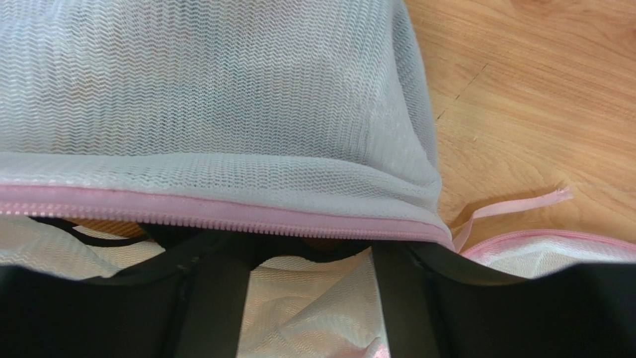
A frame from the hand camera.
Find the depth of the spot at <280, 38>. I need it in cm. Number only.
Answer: 10.0
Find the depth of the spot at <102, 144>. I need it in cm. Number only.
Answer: 9.6
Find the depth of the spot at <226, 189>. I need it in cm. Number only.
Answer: 8.5
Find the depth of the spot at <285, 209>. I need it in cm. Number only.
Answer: 8.8
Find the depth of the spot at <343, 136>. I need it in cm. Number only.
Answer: 10.8
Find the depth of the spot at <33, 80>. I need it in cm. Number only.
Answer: 9.1
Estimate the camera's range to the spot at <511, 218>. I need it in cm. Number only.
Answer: 15.7
